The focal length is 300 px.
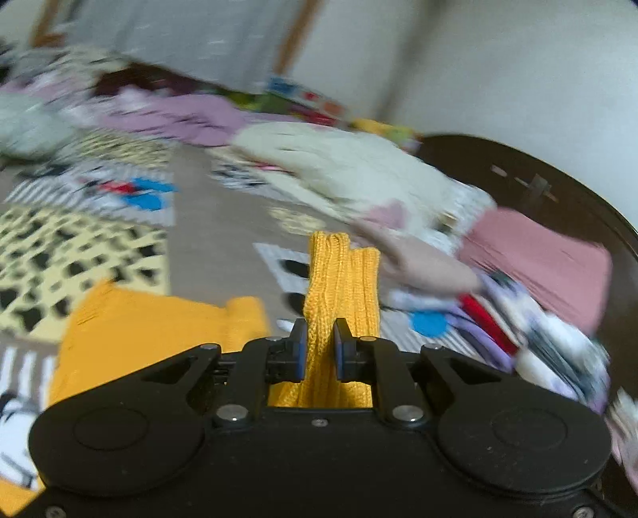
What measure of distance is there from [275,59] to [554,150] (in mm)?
1440

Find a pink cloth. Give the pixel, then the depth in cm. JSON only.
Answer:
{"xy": [538, 255], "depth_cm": 80.1}

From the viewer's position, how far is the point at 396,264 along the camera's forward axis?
483 mm

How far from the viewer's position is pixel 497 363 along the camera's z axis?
472mm

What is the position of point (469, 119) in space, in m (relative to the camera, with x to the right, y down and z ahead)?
(0.773, -0.713, 1.291)

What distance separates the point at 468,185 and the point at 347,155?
2.037ft

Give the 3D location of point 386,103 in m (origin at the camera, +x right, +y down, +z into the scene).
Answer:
(0.438, -1.027, 1.771)

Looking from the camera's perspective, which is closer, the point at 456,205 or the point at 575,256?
the point at 575,256

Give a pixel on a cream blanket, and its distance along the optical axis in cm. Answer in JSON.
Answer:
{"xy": [351, 163], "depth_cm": 90.2}

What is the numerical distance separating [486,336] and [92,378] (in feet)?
2.033

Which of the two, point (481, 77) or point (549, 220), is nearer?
point (549, 220)

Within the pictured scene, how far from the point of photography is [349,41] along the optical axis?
1437 millimetres

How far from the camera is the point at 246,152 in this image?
989 mm

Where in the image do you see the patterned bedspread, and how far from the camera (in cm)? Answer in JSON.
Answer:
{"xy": [191, 191], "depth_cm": 62.3}

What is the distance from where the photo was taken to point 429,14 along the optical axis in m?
1.451

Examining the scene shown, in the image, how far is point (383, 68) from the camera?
5.335 feet

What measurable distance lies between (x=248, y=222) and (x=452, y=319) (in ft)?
1.567

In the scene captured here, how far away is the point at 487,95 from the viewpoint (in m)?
1.187

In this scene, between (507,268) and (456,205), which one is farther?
(456,205)

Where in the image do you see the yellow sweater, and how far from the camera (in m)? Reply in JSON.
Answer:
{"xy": [343, 279], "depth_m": 0.170}

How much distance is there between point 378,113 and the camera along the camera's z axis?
5.914ft
